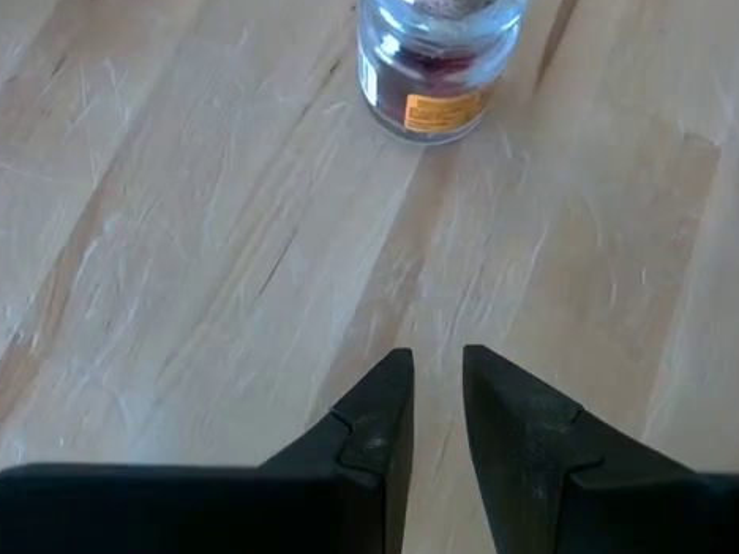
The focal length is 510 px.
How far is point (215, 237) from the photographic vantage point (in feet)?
0.504

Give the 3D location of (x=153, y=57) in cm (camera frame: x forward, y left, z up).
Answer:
(16.6, 6.9, 7.1)

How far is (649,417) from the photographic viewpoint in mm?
142

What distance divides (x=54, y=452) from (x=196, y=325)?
0.167 feet

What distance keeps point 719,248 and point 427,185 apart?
0.091 meters

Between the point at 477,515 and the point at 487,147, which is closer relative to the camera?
the point at 477,515

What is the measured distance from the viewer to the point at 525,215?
0.154 metres

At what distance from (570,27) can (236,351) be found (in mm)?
149

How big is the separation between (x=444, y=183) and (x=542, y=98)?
1.72 inches

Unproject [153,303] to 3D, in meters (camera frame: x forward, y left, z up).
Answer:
(0.150, 0.062, -0.008)

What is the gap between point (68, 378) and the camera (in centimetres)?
14.6

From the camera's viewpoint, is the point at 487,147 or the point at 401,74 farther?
the point at 487,147

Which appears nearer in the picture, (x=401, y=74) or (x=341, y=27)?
(x=401, y=74)

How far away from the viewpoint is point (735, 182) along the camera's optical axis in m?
0.156

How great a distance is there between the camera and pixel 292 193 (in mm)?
156

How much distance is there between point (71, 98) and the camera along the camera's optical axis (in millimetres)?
163

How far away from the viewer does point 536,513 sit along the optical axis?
0.064m

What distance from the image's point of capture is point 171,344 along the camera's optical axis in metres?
0.147

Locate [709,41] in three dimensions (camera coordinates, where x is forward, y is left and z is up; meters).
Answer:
(0.166, -0.114, 0.079)

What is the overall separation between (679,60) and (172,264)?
17.4 centimetres

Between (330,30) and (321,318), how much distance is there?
94 mm
